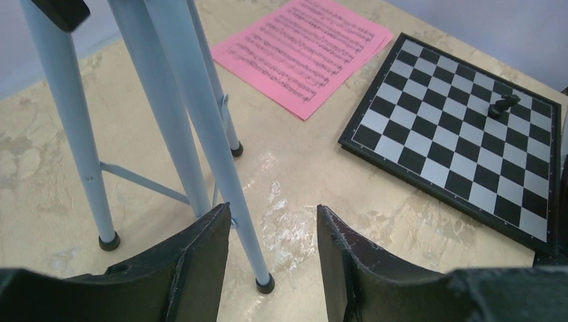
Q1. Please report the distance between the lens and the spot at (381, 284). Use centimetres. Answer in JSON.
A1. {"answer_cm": 5.1}

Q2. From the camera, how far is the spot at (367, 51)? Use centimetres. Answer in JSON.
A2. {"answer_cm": 55.1}

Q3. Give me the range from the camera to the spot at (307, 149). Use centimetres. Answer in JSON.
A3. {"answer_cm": 42.0}

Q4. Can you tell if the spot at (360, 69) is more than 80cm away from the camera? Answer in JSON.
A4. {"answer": false}

